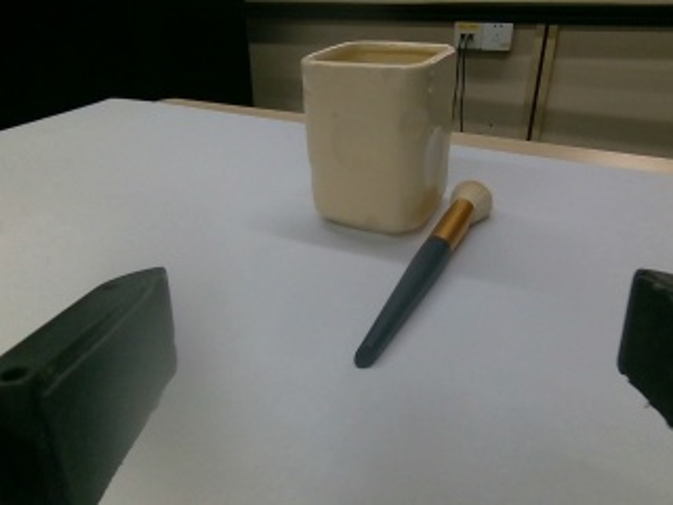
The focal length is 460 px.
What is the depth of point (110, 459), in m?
0.071
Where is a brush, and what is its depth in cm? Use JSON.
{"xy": [467, 211], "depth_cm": 29.5}
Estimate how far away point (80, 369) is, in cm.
6.4
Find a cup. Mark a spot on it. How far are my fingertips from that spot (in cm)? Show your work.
Where the fingertips would meet: pixel (390, 286), depth ≈ 11.2 cm
Cup: pixel (379, 85), depth ≈ 25.0 cm
Forward = object depth − fingertip depth = 25.0 − 11.2 = 13.8 cm
Right of the fingertips ≈ 0.5 cm
Down from the fingertips ≈ -10.0 cm
Total distance = √(forward² + right² + down²) = √(13.8² + 0.5² + (-10.0)²) = 17.0 cm
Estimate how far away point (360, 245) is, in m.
0.298
